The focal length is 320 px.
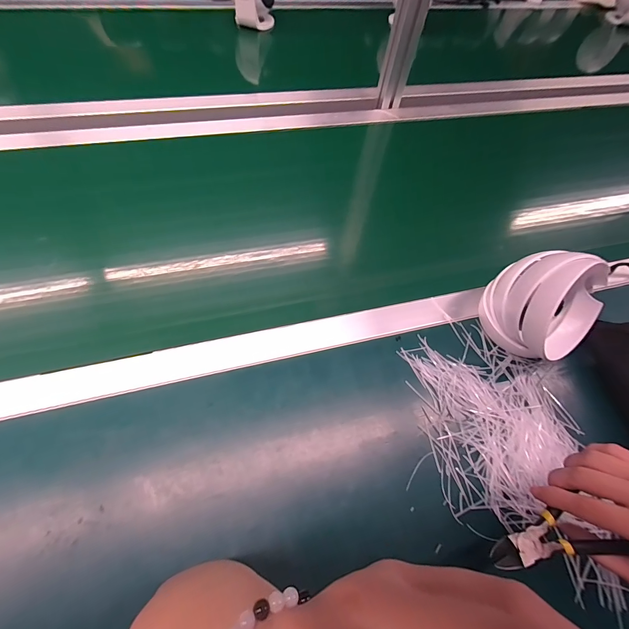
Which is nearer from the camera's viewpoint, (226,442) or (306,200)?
(226,442)

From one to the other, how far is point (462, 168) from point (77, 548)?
4.233 feet

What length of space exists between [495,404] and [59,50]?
1560 mm

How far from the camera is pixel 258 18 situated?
2.548 ft

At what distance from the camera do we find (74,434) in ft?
1.079

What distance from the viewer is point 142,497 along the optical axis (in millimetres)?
305

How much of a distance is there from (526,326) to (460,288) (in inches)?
39.79

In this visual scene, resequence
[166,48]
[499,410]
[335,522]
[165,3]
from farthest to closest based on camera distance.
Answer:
[166,48], [165,3], [499,410], [335,522]

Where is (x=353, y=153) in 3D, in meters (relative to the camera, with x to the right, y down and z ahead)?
(0.097, -0.407, 0.814)

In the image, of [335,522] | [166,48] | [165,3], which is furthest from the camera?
[166,48]

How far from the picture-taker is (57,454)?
320mm

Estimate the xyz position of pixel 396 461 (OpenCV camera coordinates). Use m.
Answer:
(0.087, 0.156, 0.341)

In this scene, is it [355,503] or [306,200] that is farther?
[306,200]

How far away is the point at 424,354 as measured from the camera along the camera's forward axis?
1.317ft

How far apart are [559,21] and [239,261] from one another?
159.9cm

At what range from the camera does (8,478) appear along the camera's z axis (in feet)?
1.010

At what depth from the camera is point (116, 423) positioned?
0.335m

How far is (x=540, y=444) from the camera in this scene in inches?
14.12

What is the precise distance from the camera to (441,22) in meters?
1.099

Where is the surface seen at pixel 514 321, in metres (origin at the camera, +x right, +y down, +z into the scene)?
(0.228, 0.007, 0.367)

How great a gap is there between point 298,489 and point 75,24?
1493mm

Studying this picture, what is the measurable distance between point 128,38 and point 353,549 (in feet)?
4.388

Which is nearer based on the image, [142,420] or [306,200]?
[142,420]
